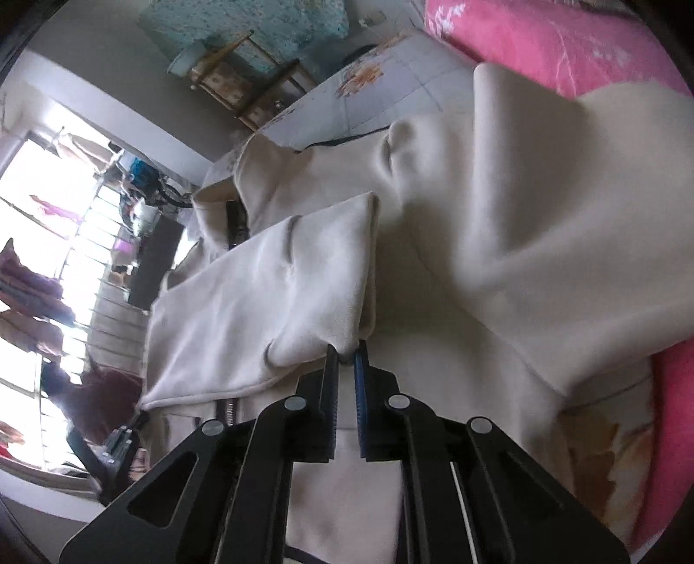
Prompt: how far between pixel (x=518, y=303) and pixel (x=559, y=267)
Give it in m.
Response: 0.031 m

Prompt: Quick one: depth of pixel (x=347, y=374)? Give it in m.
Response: 0.166 m

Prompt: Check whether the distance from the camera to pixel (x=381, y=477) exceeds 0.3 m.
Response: nope

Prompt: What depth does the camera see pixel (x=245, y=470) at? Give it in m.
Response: 0.051 m

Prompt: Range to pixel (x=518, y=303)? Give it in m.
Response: 0.113 m

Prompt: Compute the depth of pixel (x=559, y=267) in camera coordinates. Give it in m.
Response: 0.104 m

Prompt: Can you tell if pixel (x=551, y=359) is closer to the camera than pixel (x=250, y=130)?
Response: yep

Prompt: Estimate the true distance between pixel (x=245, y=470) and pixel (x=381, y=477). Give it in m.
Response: 0.104 m

